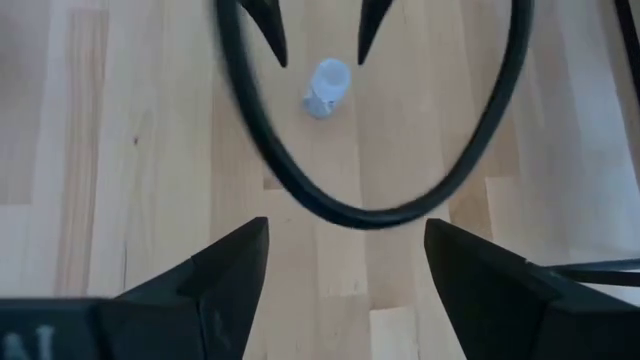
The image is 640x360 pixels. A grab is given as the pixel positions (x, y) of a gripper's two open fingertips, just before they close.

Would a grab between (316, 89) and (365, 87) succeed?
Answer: No

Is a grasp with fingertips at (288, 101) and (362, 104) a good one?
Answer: Yes

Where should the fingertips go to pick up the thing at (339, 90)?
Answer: [[300, 79], [351, 103]]

